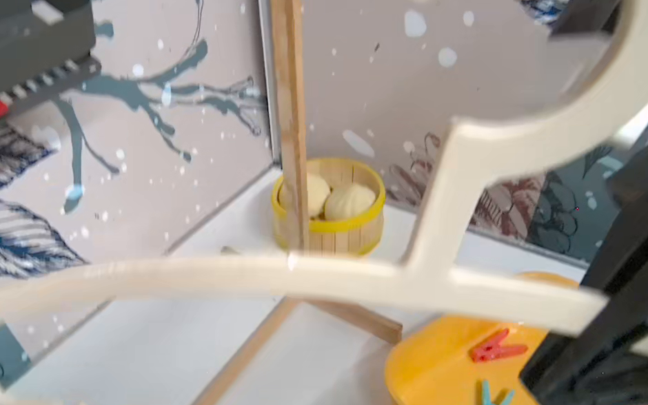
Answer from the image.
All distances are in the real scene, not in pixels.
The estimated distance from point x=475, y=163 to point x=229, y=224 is 64 centimetres.
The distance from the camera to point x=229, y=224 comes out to 76 centimetres.
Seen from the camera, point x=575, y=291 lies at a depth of 19 centimetres.
